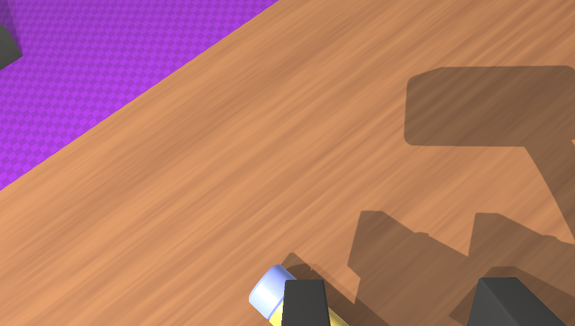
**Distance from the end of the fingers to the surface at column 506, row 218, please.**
88 millimeters

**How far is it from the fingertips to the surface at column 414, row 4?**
170 millimeters

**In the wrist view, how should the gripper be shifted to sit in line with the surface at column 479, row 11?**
Right by 77 millimeters, up by 79 millimeters

